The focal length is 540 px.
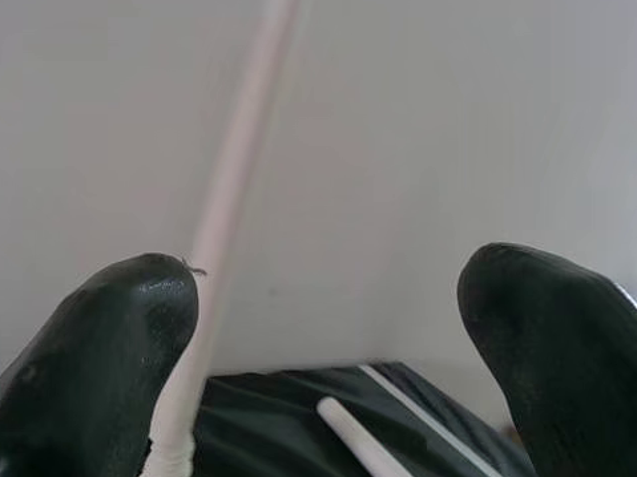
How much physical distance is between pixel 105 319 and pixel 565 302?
0.063 metres

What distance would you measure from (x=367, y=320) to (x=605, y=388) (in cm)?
74.9

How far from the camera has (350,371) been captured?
0.838 metres

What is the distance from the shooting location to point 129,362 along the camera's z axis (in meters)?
0.069

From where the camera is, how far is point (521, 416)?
0.085 metres

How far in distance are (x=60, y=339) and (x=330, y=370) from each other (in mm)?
775

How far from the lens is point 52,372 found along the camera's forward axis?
0.194ft

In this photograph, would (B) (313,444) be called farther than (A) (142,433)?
Yes

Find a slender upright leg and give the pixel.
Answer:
[238, 186]

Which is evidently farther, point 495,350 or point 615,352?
point 495,350

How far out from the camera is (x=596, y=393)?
6.8cm

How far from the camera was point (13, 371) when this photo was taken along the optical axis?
0.060 meters

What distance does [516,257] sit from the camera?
91 millimetres

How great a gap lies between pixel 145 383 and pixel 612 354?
62mm

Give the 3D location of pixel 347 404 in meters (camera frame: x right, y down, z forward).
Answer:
(0.040, 0.231, 0.745)

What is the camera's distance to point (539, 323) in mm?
81

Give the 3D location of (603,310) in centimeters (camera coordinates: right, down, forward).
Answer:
(3.7, 0.9, 7.2)
